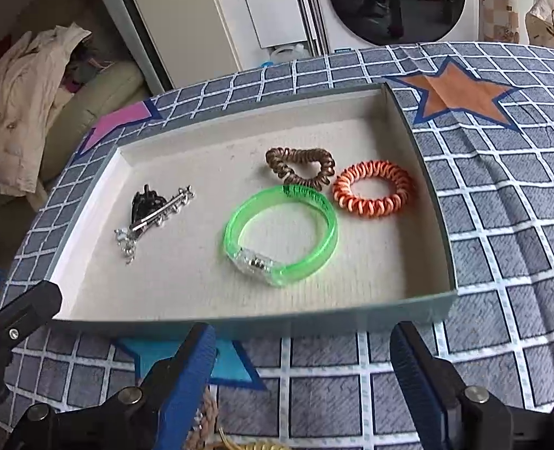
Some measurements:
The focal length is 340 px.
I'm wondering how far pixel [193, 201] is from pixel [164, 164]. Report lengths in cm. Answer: 9 centimetres.
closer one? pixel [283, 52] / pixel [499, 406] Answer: Pixel [499, 406].
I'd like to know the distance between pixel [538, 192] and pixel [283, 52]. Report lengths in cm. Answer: 129 centimetres.
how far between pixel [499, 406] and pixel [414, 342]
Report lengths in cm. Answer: 4 centimetres.
